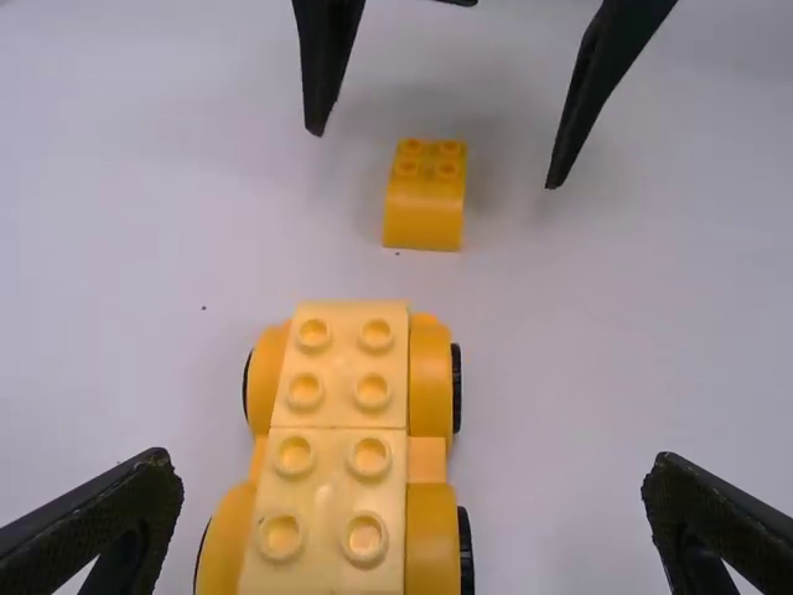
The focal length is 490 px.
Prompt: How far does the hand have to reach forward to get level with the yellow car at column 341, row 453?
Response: 1.2 centimetres

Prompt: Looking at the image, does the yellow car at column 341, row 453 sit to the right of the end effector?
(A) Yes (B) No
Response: B

